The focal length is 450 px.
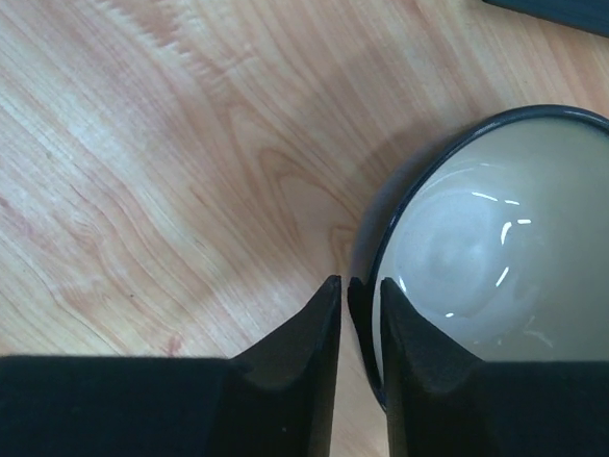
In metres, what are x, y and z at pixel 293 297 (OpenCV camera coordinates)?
(-0.004, 0.029, 0.193)

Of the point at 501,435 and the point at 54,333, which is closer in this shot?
the point at 501,435

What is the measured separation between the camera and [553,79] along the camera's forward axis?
0.649ft

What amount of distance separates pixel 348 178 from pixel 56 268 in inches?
4.44

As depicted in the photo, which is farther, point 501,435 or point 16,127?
point 16,127

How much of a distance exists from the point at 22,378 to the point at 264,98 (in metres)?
0.15

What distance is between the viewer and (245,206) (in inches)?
7.11

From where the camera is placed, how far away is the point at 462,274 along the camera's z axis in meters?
0.18

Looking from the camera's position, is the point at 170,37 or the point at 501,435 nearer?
the point at 501,435

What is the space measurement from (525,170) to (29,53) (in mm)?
176

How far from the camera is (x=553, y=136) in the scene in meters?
0.15

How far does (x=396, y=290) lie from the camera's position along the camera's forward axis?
125 mm

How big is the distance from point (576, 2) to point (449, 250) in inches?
4.52

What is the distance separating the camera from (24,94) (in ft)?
0.52

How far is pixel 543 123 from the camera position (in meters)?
0.14

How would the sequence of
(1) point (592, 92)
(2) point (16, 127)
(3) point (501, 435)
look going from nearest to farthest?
(3) point (501, 435), (2) point (16, 127), (1) point (592, 92)

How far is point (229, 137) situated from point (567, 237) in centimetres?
13.9

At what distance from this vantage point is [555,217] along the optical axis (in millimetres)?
169

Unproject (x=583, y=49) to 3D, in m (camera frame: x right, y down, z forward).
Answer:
(0.133, -0.086, 0.198)

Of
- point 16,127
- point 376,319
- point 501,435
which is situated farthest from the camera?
point 16,127

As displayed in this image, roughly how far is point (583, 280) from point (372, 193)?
94 millimetres

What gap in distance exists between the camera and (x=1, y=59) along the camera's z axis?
6.10 inches

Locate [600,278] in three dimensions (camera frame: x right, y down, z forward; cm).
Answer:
(11.8, 2.0, 16.6)
